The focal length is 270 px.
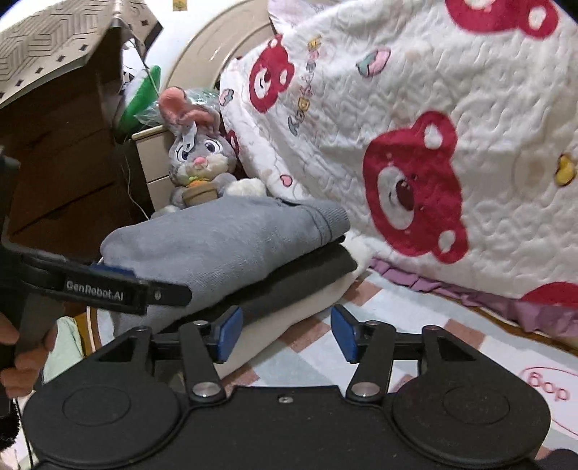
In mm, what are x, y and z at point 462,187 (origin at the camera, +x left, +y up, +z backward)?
(-257, 88, -320)

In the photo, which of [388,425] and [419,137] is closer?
[388,425]

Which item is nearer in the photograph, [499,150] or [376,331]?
[376,331]

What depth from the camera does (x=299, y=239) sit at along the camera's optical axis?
0.353m

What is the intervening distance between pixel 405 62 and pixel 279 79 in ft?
1.202

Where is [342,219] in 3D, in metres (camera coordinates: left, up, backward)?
(-0.083, 0.042, -0.384)

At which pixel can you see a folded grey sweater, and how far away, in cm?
[224,239], 31.3 cm

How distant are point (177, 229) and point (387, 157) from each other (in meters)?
0.361

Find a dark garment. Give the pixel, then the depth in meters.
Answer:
(289, 286), 0.355 meters

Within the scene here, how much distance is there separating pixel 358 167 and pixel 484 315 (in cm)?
35.0

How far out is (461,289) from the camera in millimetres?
375

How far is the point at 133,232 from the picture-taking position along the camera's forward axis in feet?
1.306

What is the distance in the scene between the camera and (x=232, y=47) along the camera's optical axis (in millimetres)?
972

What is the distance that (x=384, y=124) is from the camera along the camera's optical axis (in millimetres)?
398

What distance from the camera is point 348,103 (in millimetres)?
439

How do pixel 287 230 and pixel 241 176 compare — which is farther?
pixel 241 176

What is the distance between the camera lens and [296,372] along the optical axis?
33.2 centimetres

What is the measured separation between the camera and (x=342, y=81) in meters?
0.427

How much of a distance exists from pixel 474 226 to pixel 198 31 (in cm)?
127.2
